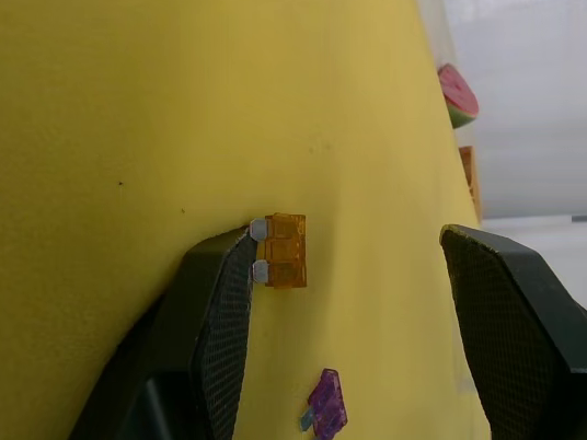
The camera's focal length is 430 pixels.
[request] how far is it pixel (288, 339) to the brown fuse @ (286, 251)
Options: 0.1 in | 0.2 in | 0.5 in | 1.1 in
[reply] 1.1 in
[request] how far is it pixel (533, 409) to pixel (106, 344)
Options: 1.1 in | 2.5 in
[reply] 2.5 in
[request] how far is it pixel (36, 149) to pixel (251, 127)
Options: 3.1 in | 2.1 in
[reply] 2.1 in
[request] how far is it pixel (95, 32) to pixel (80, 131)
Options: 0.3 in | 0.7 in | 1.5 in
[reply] 0.7 in
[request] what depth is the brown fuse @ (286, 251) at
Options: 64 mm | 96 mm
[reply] 96 mm
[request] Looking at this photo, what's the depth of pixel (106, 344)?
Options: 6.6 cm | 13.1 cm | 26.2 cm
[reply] 6.6 cm
